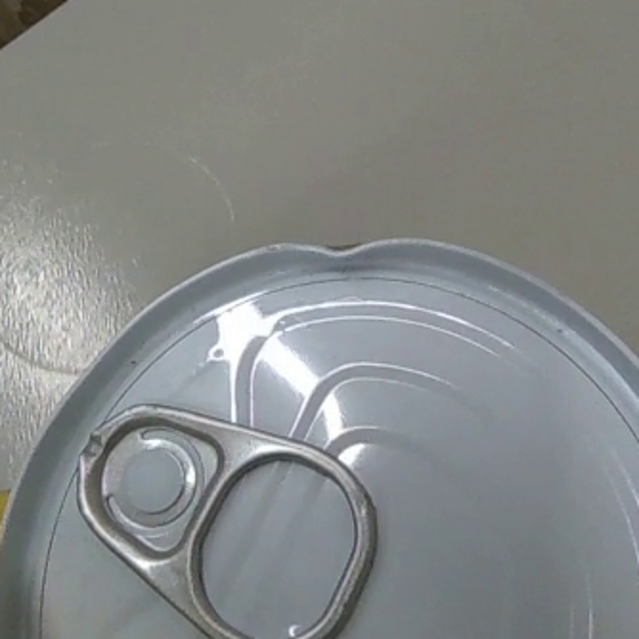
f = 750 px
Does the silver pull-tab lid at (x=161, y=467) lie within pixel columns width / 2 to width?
no

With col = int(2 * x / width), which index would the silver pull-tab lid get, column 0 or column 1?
column 0

